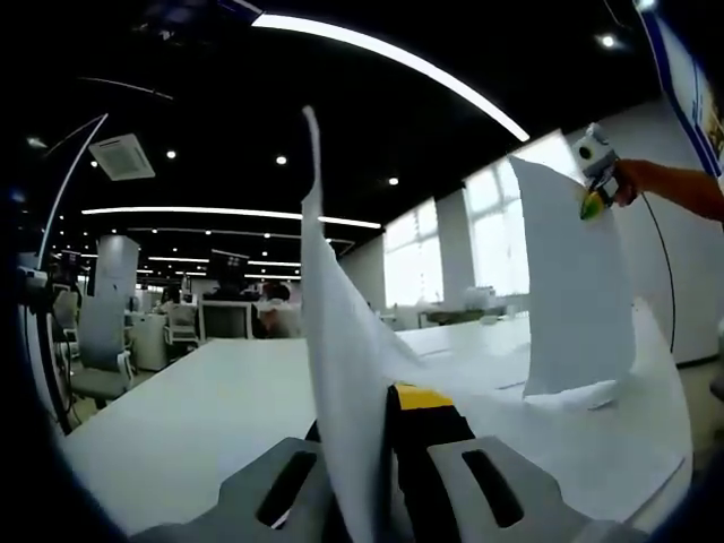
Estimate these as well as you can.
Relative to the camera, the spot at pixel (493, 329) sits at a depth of 95.4 cm.
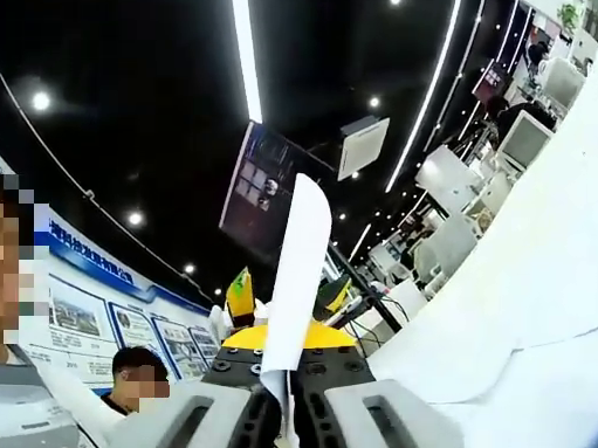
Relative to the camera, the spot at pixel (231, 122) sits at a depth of 237.4 cm.
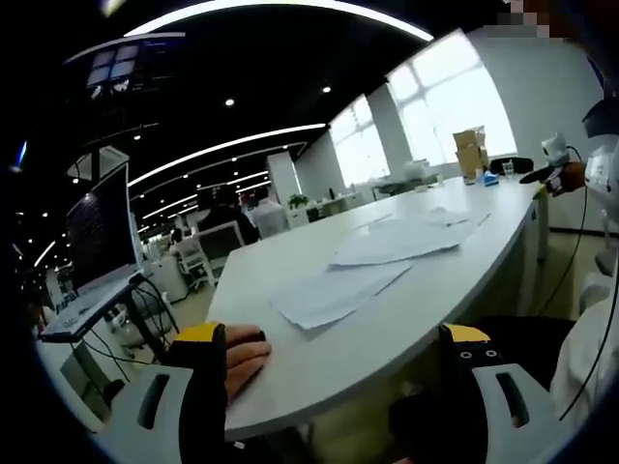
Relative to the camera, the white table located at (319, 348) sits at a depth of 21.3 cm.
